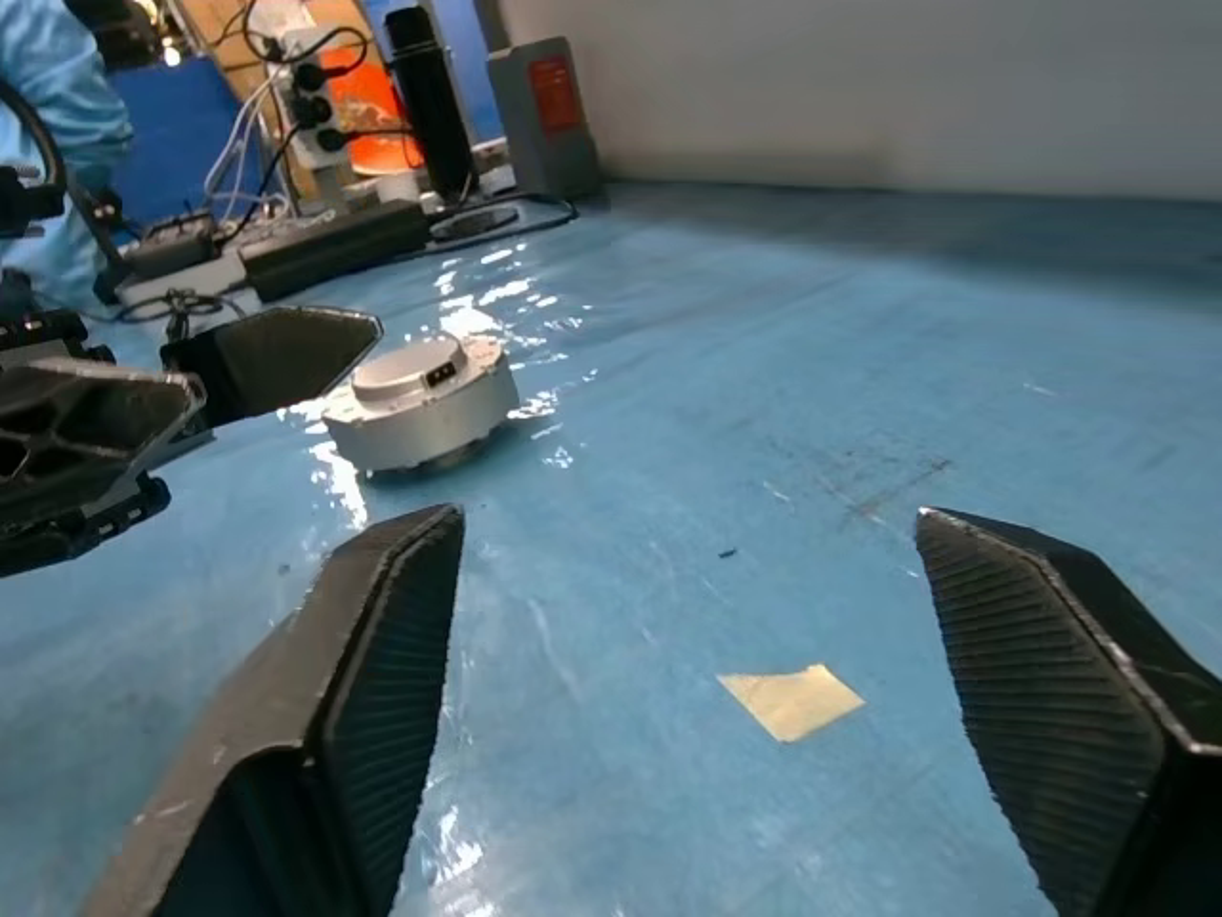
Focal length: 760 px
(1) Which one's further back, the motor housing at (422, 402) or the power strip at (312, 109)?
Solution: Probably the power strip.
